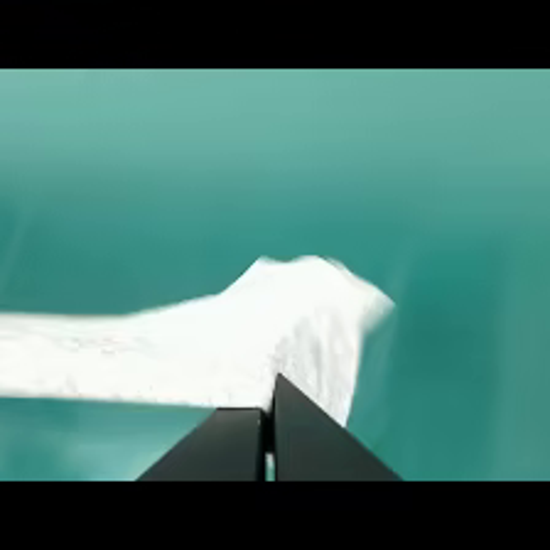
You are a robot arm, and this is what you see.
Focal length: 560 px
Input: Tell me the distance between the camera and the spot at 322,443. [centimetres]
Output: The camera is 11.8 centimeters from the spot at 322,443.
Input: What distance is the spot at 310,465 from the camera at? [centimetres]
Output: Roughly 10.8 centimeters.
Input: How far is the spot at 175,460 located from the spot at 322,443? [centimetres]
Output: They're about 3.1 centimeters apart.
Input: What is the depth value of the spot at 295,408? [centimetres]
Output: Close to 13.7 centimeters.
